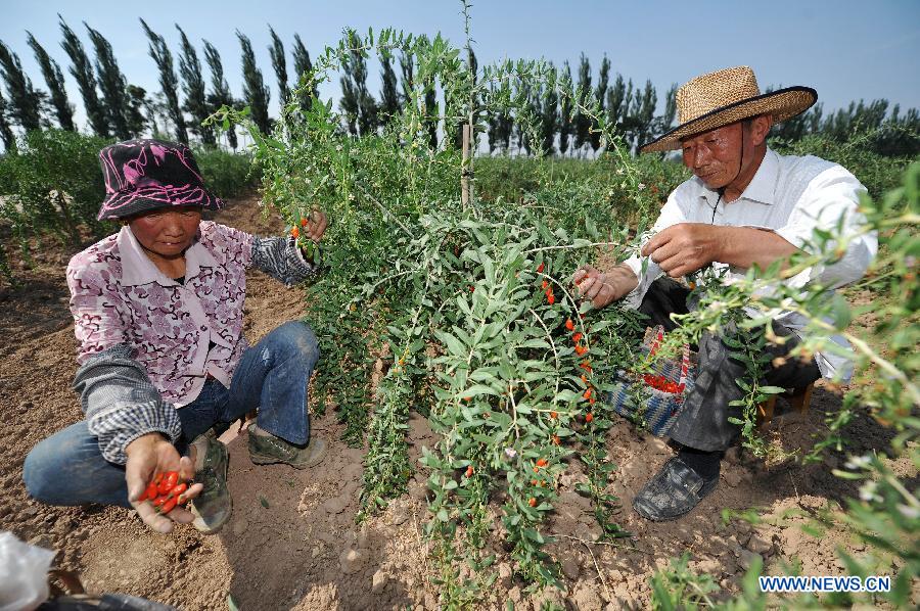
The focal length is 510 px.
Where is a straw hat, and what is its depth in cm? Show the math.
Pixel: (729, 104)
Opposite edges: (639, 149), (811, 88)
Apparent size = √((811 - 639)² + (149 - 88)²) = 182 px
Real size ≈ 40.7 cm
Distance from the camera = focal length · real size / apparent size = 510 · 40.7 / 182 = 114.0 cm
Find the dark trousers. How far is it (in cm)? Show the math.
Pixel: (719, 374)
Opposite edges: (653, 282), (739, 433)
Apparent size = √((739 - 653)² + (433 - 282)²) = 174 px
Real size ≈ 37.6 cm
Distance from the camera = focal length · real size / apparent size = 510 · 37.6 / 174 = 110.2 cm
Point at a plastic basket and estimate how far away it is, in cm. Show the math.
Pixel: (654, 387)
Opposite edges: (635, 421), (685, 344)
Apparent size = √((685 - 635)² + (421 - 344)²) = 92 px
Real size ≈ 23.4 cm
Distance from the camera = focal length · real size / apparent size = 510 · 23.4 / 92 = 129.7 cm
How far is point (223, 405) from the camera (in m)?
1.188
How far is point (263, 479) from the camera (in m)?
1.200
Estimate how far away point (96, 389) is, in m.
0.862
